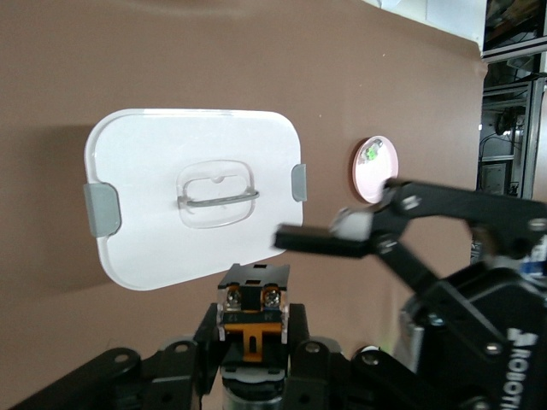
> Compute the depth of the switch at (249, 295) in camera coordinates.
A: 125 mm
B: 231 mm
A
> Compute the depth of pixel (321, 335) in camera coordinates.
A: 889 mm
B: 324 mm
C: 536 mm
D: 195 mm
A
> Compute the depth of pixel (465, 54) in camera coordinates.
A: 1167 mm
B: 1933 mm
A
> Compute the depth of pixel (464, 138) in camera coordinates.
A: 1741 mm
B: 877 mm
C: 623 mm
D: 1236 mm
D
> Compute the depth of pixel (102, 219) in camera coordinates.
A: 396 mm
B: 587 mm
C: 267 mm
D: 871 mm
A
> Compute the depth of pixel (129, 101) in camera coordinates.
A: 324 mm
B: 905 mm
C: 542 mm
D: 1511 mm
C
